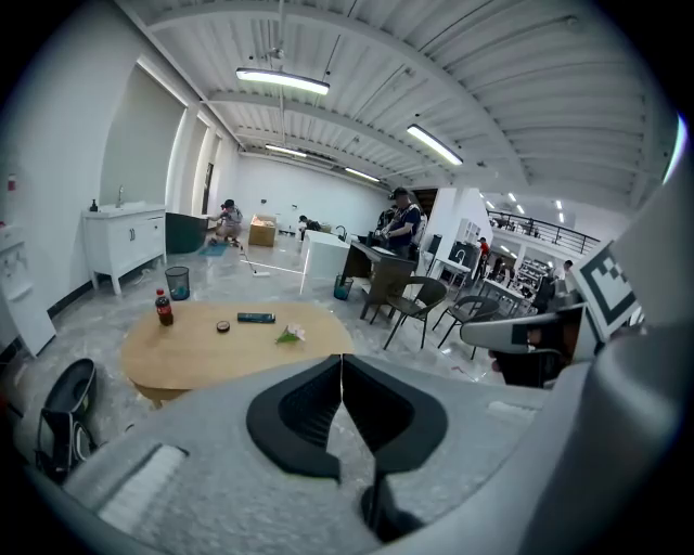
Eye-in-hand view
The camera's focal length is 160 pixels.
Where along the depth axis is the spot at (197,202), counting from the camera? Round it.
2.9 meters.
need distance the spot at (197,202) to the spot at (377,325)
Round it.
4.6 meters.
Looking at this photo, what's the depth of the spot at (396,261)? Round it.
1.6 meters.
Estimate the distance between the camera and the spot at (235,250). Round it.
2.9 meters.
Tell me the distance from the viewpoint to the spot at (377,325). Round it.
1.8 meters.
